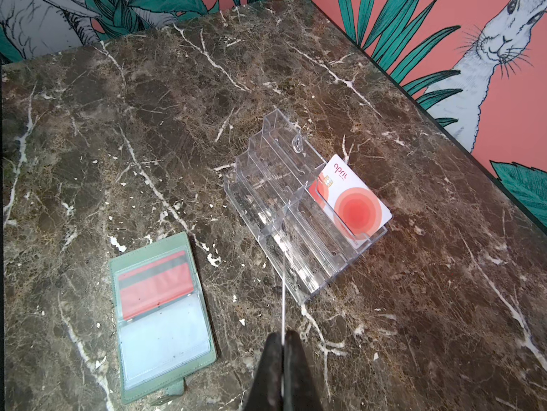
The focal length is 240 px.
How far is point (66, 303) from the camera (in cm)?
30.1
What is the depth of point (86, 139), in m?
0.413
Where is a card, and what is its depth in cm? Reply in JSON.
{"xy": [341, 193], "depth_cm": 27.4}
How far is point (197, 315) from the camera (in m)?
0.291
